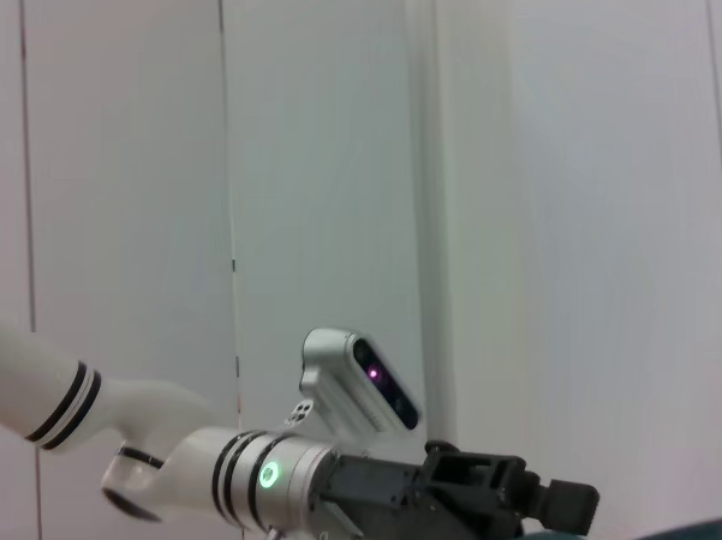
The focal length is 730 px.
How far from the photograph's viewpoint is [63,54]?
142.1 centimetres

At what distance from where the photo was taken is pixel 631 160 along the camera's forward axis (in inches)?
29.13

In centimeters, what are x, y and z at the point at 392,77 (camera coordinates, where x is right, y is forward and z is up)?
(6.2, 144.7, 38.2)

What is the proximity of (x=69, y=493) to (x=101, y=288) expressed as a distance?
409 mm

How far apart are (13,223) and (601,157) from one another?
3.672ft

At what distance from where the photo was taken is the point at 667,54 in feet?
2.242

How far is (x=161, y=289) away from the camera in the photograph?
4.765 feet

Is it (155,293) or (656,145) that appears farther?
(155,293)

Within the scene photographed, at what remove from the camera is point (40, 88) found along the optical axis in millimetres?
1416

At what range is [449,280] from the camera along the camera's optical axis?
129.3 centimetres

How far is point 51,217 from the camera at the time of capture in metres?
1.425

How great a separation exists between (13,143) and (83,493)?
69.5cm

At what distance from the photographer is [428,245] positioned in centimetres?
142.4

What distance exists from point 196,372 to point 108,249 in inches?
11.73

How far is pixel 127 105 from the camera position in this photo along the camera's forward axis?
1437 millimetres

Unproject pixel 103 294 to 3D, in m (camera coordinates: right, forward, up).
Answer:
(-0.504, 1.442, -0.049)

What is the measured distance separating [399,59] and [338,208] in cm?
32.0

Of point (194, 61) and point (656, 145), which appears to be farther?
point (194, 61)

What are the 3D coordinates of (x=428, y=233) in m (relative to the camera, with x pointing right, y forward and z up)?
(0.132, 1.424, 0.072)

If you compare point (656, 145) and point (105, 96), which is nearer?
point (656, 145)

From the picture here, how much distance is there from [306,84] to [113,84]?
37.4 centimetres
